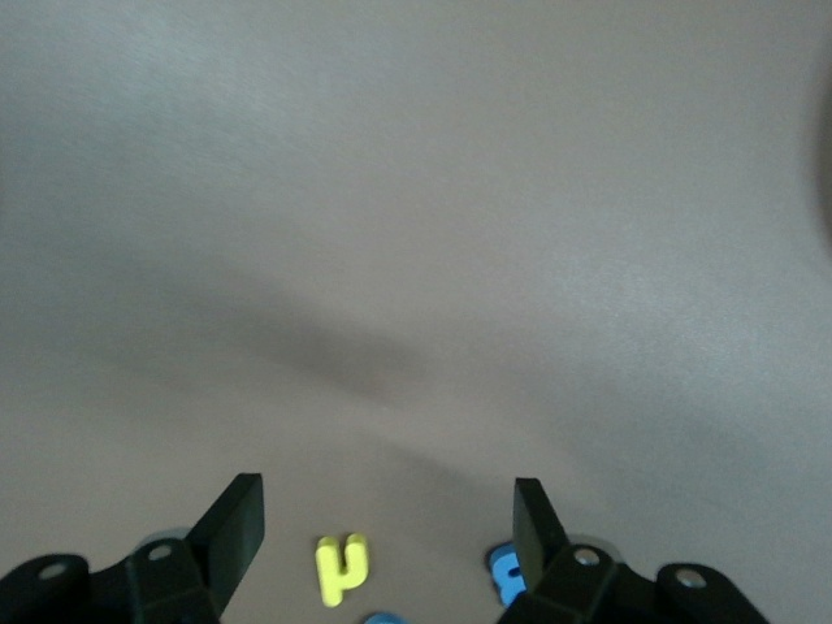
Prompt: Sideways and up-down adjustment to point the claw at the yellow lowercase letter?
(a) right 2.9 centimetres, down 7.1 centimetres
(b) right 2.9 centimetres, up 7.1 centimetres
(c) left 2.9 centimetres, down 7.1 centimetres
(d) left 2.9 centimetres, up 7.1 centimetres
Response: (c)

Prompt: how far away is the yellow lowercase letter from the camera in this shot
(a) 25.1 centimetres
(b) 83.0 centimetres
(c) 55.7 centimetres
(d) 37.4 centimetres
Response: (a)

